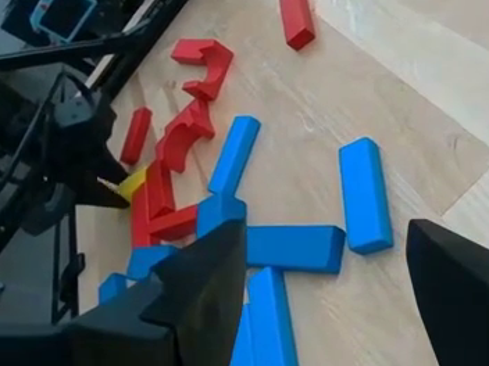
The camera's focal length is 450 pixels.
In the pointing direction, the distance still to close between the jaws and the blue block at (364, 197) is 16.3 cm.
Projected onto the approach axis, the distance from the fingertips to the yellow block at (134, 182) comes to 37.4 cm.
The long red block at (172, 225) lies at roughly 40.8 cm from the camera.
Measured left/right from the fingertips, the long red block at (172, 225) sits 11.6 cm left.
